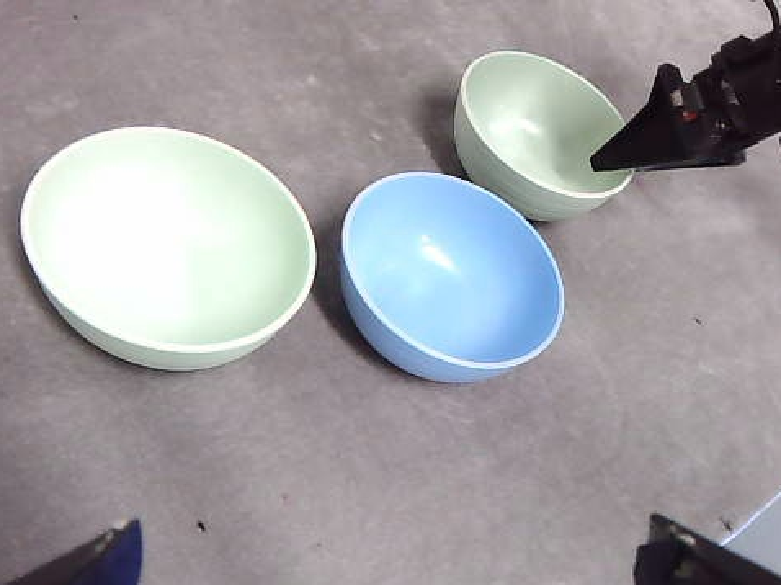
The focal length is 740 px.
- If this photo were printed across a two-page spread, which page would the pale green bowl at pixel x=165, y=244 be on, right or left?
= left
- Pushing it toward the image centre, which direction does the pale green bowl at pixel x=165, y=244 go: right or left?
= right
